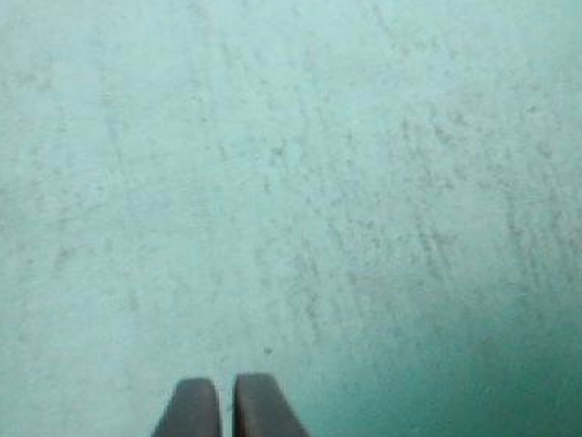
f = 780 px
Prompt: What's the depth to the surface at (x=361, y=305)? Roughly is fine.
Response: 35 cm

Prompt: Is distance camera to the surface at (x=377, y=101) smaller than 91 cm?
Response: yes

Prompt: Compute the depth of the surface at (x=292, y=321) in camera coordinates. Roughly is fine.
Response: 34 cm

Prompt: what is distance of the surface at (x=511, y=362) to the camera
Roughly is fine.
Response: 37 cm

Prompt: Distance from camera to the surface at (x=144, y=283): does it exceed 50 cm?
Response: no

